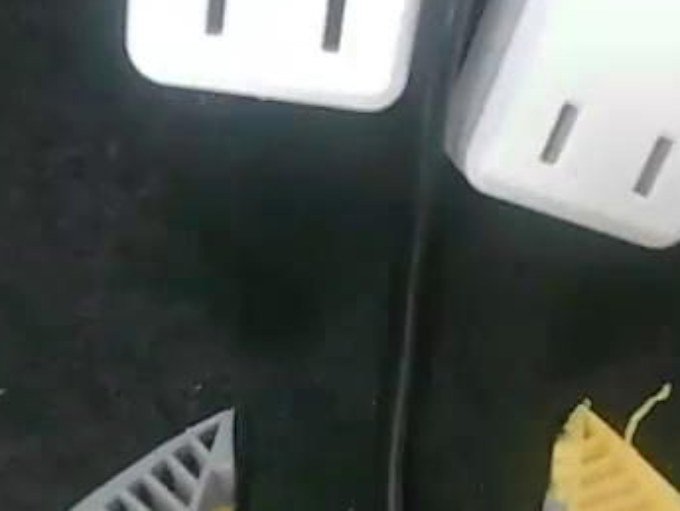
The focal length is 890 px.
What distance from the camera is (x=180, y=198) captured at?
123 millimetres

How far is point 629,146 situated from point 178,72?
49mm

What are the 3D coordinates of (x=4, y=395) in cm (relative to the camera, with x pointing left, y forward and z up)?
(5.1, 13.4, -2.1)

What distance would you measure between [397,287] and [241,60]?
0.152 ft

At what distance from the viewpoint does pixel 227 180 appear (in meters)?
0.121

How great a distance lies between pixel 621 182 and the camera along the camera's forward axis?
101 mm

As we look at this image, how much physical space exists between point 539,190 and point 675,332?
1.78 inches

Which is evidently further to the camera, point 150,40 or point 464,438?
point 464,438

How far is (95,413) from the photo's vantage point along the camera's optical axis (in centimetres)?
13.6

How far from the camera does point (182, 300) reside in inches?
5.07

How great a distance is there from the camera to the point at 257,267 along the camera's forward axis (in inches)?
5.02

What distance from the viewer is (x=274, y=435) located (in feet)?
0.453

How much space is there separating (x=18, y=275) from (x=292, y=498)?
0.055 meters

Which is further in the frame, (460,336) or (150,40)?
(460,336)

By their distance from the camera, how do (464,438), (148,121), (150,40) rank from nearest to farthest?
1. (150,40)
2. (148,121)
3. (464,438)

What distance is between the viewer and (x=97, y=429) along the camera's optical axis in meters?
0.137

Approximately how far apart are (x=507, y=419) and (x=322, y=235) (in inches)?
1.64

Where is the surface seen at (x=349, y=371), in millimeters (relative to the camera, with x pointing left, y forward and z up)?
(-1, 134, -17)

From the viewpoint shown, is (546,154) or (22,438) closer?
(546,154)

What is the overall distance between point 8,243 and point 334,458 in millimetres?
58

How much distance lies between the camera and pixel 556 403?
0.449 feet

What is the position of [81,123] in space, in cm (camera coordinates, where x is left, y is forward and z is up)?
(3.4, 11.9, 1.7)

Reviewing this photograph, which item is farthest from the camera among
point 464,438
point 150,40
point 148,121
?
point 464,438
